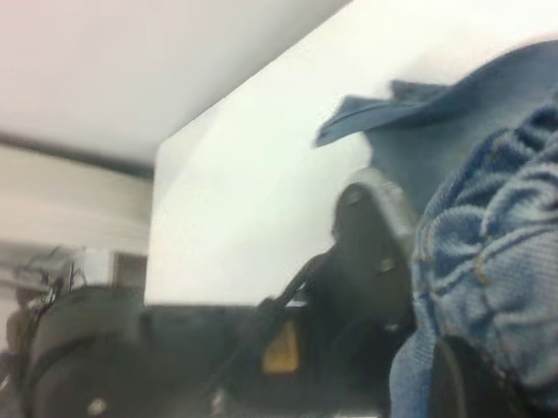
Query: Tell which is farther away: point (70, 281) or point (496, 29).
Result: Point (70, 281) is the more distant one.
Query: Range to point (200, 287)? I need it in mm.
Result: Around 806 mm.
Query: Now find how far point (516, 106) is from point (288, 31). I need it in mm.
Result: roughly 351 mm
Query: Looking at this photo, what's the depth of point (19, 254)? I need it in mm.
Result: 2315 mm from the camera.
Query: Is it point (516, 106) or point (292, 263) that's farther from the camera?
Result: That would be point (292, 263).
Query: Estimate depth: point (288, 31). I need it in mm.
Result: It's 671 mm away.
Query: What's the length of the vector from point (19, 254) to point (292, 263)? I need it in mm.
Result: 2002 mm
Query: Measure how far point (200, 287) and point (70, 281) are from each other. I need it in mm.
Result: Approximately 1610 mm.
